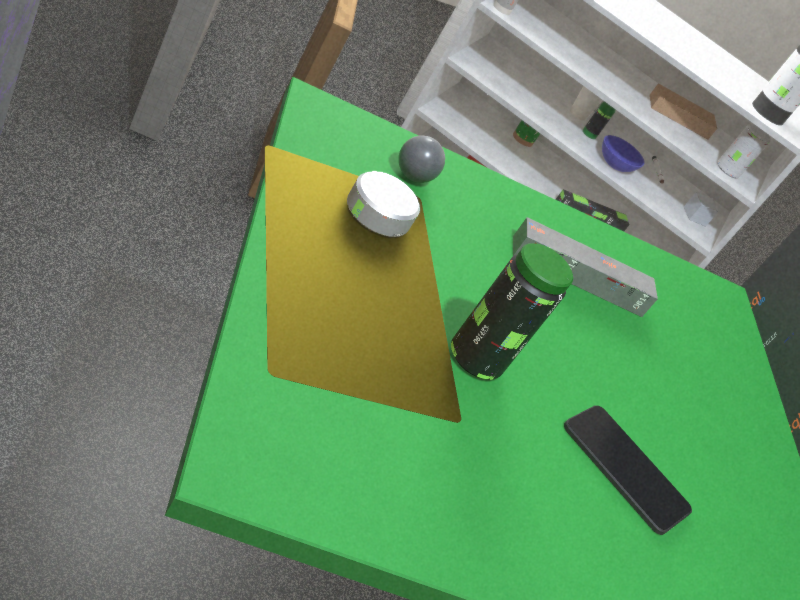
What's the depth to the phone at pixel (628, 469) in cm? Reply in plain English. -> It's about 113.4 centimeters away.
Can you tell if the can at pixel (383, 204) is more than 300 centimeters away from the camera? -> No
Please compare the ball at pixel (421, 159) and the jar at pixel (511, 311) and say which is nearer to the camera. Reply in plain English. -> That's the jar.
What's the distance from my viewpoint to the spot at pixel (507, 389) in cm? Reply in plain English. -> Around 114.7 centimeters.
Next: depth of the spot at pixel (64, 253) minus depth of the spot at pixel (635, 508). Use cm. Reply in plain English. -> 118.2 centimeters.
Estimate depth: the spot at pixel (111, 513). Use cm. Reply in plain English. -> Close to 188.6 centimeters.
Which is further into the scene, the spot at pixel (510, 276) or the spot at pixel (572, 258)? Reply in plain English. -> The spot at pixel (572, 258), by depth.
Estimate, in the real 3D scene, the distance from the can at pixel (383, 204) to the phone at pixel (628, 469). Use cm. Reply in plain English. -> About 41.0 centimeters, straight-line.
